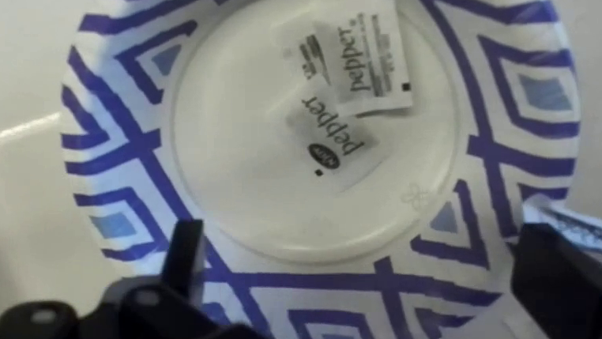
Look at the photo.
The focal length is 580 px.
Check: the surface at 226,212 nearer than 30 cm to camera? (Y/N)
Y
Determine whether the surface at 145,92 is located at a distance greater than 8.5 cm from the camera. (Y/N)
Y
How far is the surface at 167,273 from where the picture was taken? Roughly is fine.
12 cm
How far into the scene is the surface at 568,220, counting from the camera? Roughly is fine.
18 cm
